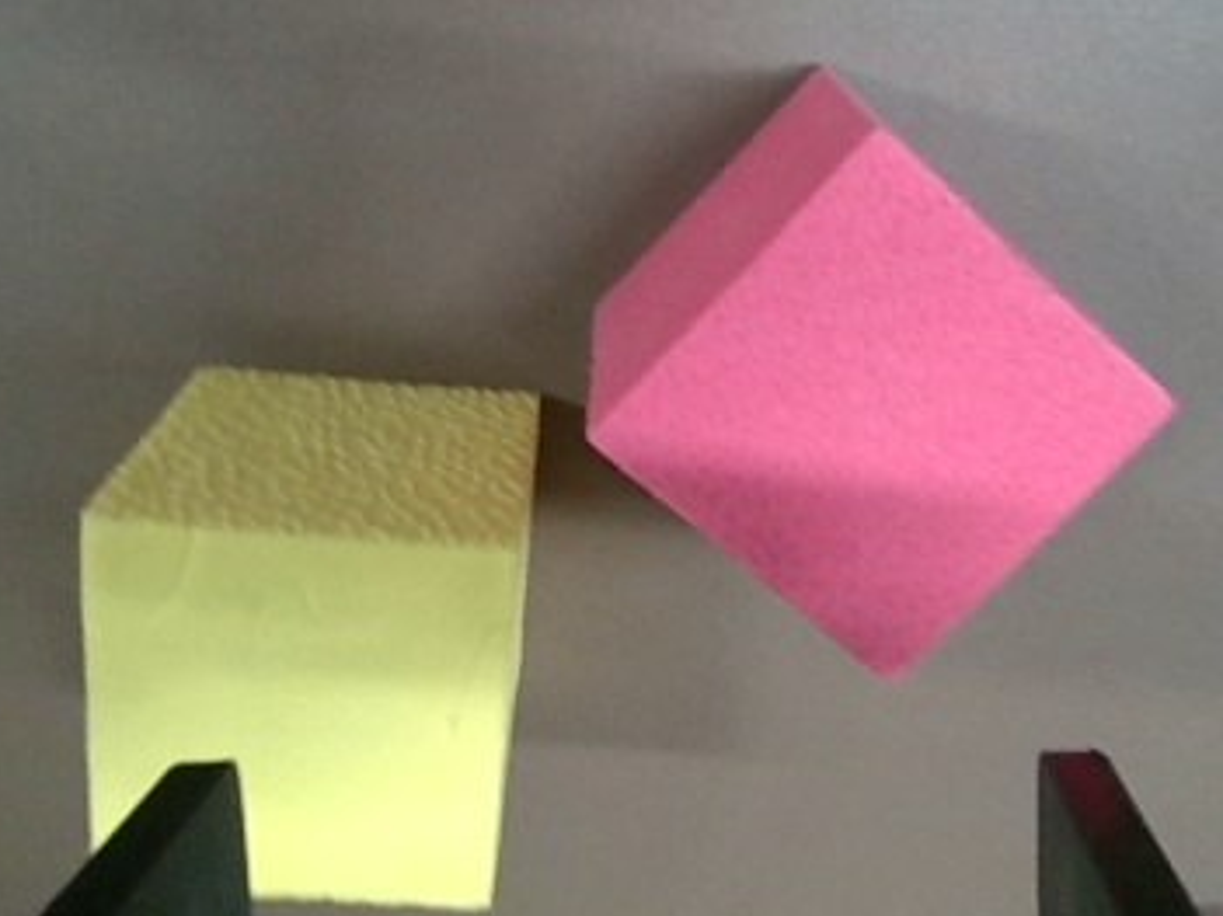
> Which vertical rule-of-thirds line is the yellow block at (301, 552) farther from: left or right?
right
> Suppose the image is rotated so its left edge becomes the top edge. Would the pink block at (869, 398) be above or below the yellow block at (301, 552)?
below
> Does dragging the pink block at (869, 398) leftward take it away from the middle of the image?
no
